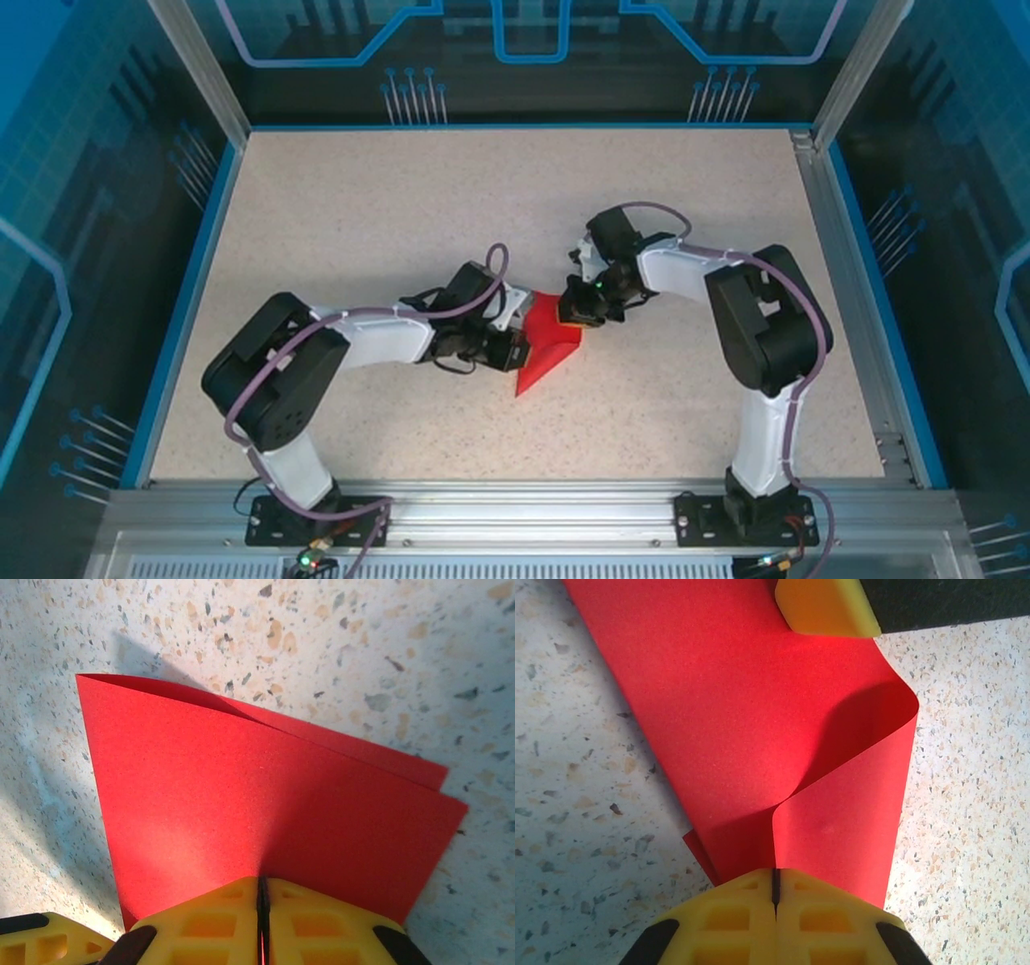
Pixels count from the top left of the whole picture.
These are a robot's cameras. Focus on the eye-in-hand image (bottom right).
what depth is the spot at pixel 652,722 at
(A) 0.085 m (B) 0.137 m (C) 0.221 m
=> A
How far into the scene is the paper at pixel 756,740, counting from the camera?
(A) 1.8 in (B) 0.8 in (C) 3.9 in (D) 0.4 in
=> C
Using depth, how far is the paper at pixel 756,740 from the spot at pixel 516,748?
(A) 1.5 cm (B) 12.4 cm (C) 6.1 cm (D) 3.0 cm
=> C
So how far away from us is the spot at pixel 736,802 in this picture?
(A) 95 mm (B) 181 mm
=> A
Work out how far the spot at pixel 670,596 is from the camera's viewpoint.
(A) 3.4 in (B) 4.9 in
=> A
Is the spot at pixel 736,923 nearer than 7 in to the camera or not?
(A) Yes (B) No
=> A
